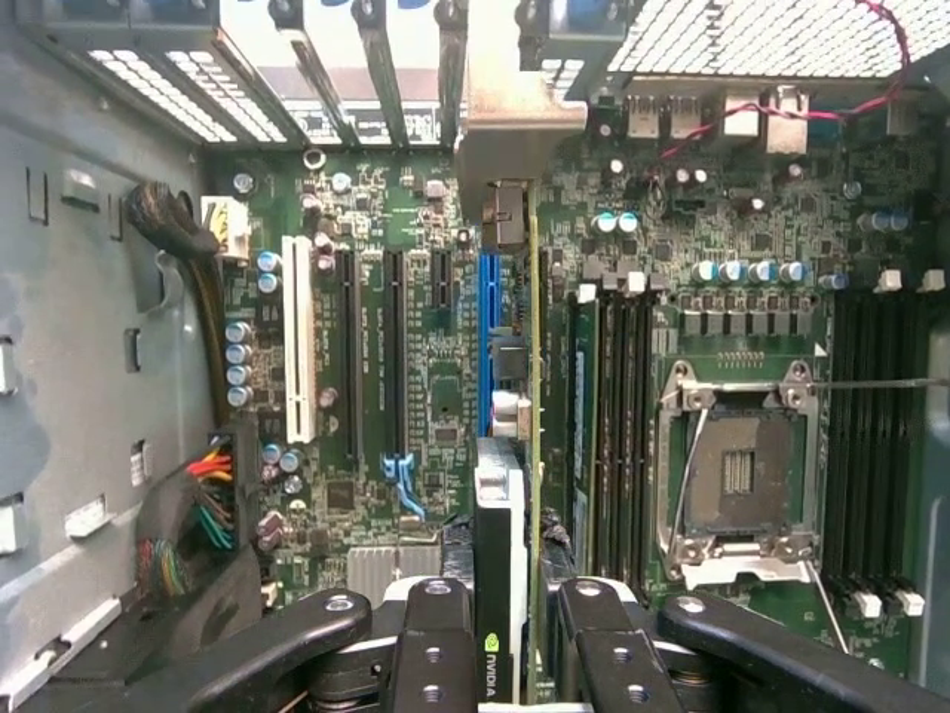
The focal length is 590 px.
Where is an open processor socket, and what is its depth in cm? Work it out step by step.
Location: (739, 468)
Endpoints: (737, 383), (737, 578)
Size in the image = 578 − 383 = 195 px
Actual size ≈ 8.8 cm
Distance = focal length × actual size / size in the image = 590 × 8.8 / 195 = 26.6 cm
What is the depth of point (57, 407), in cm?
15.6
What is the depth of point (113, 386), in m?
0.183
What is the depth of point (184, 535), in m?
0.199
